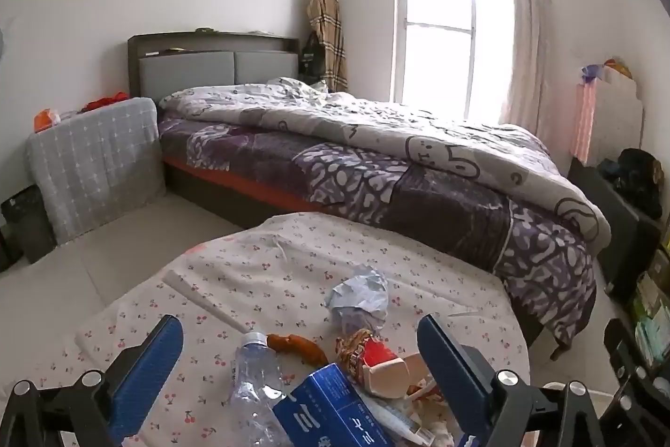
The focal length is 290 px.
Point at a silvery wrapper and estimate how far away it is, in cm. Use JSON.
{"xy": [357, 303], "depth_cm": 34.4}
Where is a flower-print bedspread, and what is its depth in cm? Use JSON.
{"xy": [268, 277], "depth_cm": 47.0}
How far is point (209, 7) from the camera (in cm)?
147.6
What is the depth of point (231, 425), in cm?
26.1
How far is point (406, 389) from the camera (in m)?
0.256
